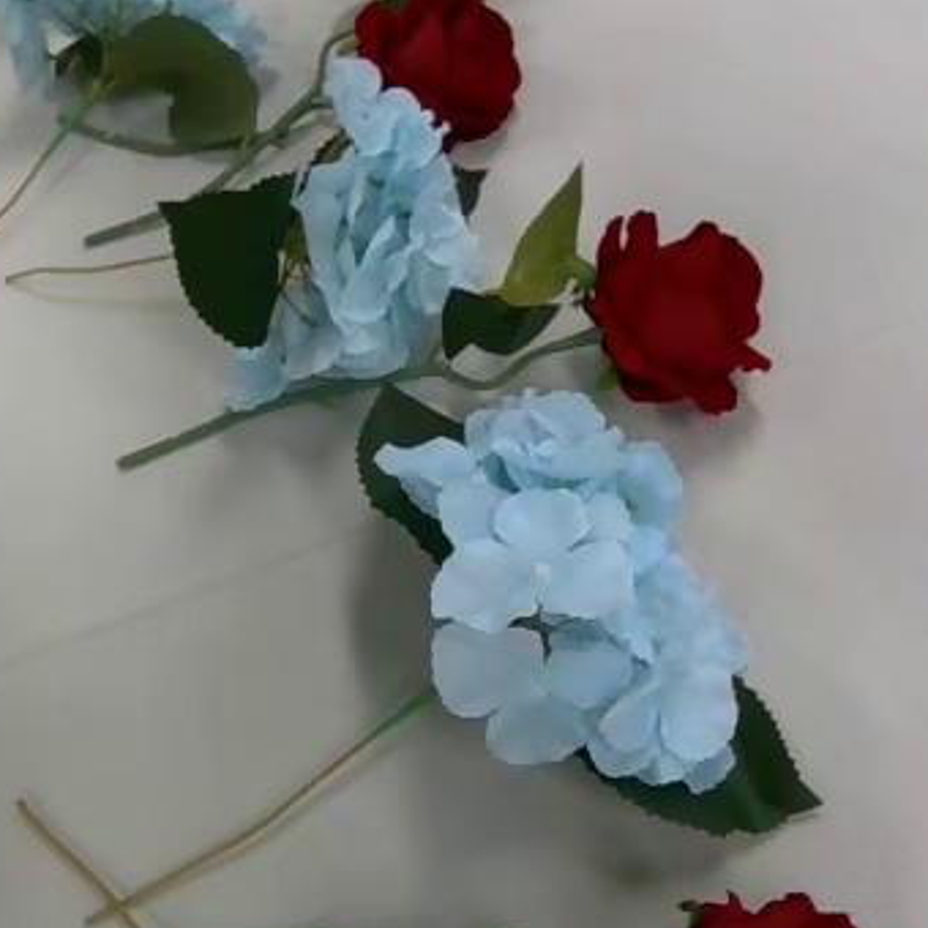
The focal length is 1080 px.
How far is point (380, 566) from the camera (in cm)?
47.3
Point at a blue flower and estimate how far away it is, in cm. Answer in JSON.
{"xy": [566, 577], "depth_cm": 34.8}
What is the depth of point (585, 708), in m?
0.360
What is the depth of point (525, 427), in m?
0.393
